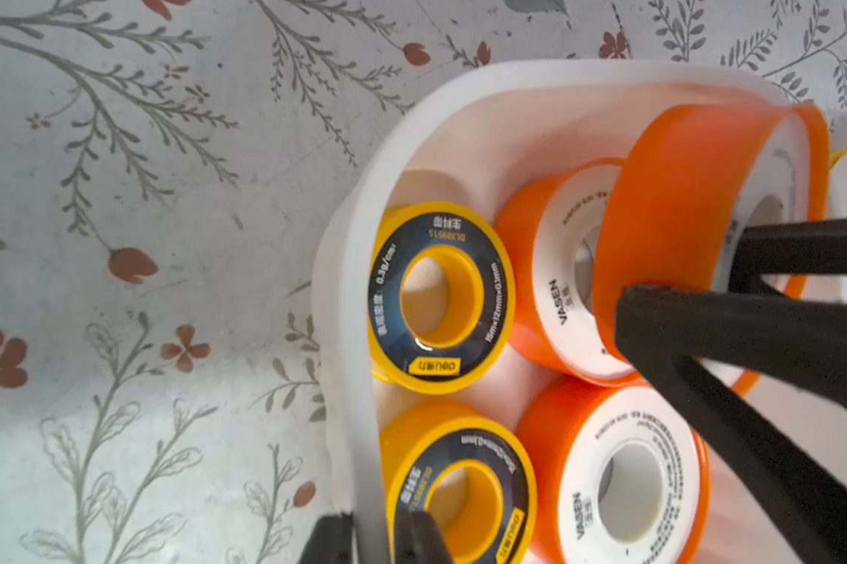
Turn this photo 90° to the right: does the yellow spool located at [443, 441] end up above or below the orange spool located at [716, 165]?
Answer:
above
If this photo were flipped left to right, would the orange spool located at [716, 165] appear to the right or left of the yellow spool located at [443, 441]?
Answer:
left
